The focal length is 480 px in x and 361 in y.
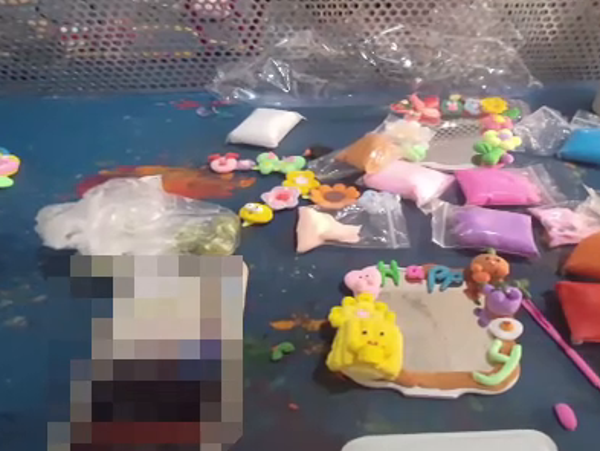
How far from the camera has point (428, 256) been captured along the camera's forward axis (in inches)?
13.85

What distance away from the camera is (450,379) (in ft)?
0.91

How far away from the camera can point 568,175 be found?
15.47 inches

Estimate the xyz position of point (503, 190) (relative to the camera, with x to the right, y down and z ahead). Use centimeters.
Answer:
(16.5, -3.7, 37.2)

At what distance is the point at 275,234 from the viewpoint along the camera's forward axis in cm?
38.3

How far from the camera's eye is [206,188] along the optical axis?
0.44 m

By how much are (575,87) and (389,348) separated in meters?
0.43

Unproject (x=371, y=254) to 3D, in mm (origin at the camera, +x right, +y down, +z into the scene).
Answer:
(53, 28, 353)

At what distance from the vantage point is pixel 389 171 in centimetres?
38.9

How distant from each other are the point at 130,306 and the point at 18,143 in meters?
0.31

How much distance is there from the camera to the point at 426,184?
381 millimetres

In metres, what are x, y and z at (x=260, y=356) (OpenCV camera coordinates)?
(-0.021, 0.103, 0.316)

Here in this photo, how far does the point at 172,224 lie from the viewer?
36.5cm

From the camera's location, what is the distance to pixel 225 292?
333 millimetres
